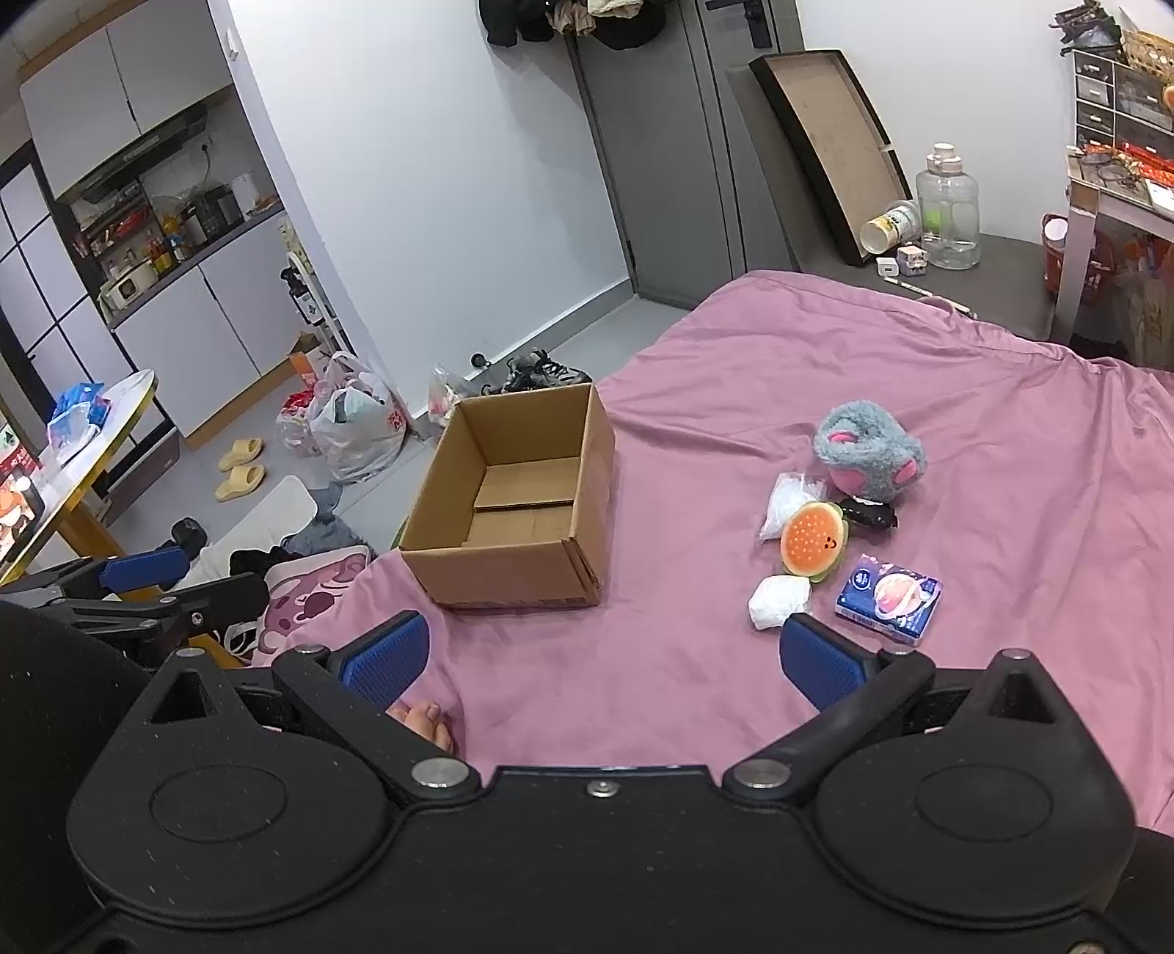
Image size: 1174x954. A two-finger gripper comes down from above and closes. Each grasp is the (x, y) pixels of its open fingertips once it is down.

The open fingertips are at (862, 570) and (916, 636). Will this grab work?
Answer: No

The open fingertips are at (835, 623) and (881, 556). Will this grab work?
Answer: Yes

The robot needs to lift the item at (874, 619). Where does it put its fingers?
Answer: [[869, 646], [903, 561]]

